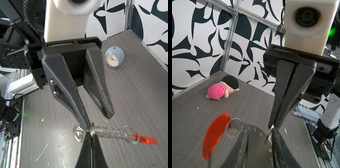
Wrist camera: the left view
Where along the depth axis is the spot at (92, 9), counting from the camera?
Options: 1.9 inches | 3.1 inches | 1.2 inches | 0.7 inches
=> 3.1 inches
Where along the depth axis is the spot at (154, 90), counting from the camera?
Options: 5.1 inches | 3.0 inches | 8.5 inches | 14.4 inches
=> 14.4 inches
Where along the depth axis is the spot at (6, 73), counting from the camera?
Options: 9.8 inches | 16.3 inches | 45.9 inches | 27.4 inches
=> 27.4 inches
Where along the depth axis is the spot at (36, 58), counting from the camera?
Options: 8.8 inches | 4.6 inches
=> 4.6 inches
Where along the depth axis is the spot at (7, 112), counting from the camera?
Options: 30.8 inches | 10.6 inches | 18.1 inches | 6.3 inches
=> 18.1 inches
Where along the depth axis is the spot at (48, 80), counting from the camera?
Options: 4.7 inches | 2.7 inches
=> 4.7 inches
